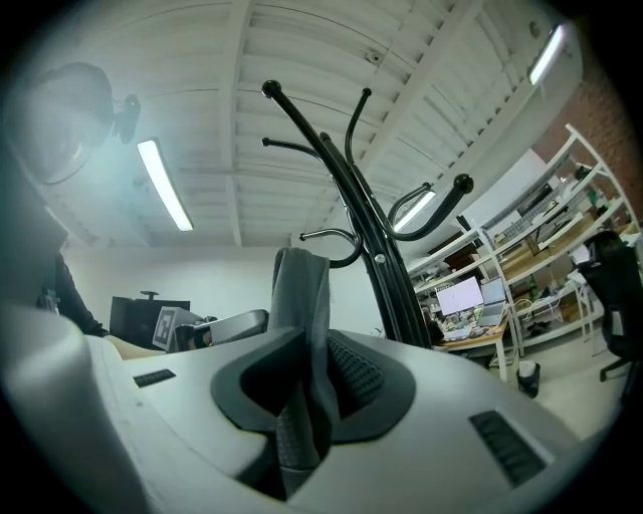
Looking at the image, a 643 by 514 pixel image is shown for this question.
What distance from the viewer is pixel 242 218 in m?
2.059

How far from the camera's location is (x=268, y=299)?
214.5 centimetres

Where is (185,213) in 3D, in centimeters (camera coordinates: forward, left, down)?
(126.1, 143.0, -44.5)

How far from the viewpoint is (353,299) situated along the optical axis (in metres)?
2.375

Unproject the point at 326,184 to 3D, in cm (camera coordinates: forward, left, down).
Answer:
(182.4, -6.9, -90.5)

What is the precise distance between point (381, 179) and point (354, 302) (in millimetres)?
1899

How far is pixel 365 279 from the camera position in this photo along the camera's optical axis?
8.871ft

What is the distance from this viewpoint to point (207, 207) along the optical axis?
5.598 ft

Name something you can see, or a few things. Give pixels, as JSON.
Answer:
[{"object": "cloth", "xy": [302, 292]}]

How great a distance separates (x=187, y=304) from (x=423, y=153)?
3.466 metres

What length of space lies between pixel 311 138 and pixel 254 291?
7.564 feet

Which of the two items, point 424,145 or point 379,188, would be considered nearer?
point 424,145

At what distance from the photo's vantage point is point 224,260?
7.143 feet

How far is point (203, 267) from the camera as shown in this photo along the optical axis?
199.6cm

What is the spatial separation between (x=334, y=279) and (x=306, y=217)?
108.2cm

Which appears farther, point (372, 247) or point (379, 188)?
point (379, 188)

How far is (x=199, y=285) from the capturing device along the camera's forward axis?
185.9 cm
